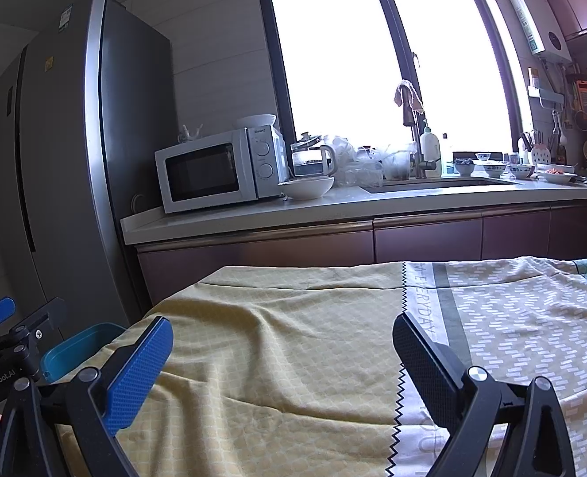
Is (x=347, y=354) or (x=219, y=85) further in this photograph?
(x=219, y=85)

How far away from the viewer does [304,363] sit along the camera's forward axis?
0.26 meters

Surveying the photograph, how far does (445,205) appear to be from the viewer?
0.64 m

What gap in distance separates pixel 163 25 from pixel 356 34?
3.441 ft

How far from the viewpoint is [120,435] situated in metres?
0.16

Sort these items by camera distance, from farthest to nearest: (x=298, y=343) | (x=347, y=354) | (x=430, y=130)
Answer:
(x=430, y=130)
(x=298, y=343)
(x=347, y=354)

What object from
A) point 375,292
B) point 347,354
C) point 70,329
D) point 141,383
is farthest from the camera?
point 70,329

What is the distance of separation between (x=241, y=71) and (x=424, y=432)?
138.3cm

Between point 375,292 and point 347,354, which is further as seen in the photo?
point 375,292

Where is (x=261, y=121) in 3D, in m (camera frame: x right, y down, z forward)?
(-0.113, -0.429, 0.930)

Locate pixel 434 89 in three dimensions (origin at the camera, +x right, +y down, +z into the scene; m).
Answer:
(0.765, -0.795, 1.157)

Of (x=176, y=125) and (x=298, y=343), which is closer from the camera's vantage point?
(x=298, y=343)

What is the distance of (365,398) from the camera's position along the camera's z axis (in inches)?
7.70

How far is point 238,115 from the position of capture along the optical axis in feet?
3.81

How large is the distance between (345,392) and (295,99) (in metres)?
1.32

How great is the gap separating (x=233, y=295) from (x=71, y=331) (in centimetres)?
93.7

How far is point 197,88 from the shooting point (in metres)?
1.13

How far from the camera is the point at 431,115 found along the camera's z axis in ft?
3.93

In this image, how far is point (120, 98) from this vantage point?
0.73 meters

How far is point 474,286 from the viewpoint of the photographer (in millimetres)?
330

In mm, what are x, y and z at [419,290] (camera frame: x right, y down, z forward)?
(181, 73, 354)

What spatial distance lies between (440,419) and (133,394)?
0.10 metres

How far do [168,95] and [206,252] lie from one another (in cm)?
88.4
